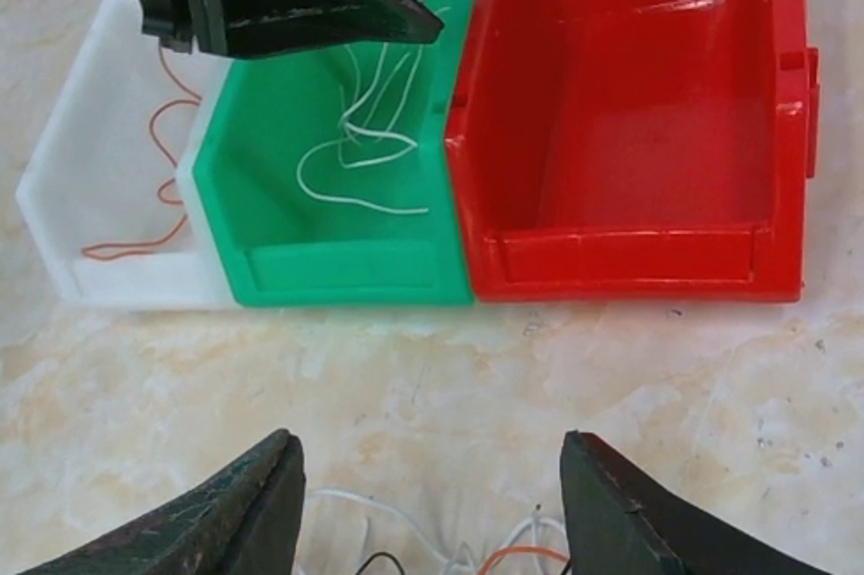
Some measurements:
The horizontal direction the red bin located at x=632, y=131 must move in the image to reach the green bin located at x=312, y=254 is left.
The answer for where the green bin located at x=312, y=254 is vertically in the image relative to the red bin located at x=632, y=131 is down.
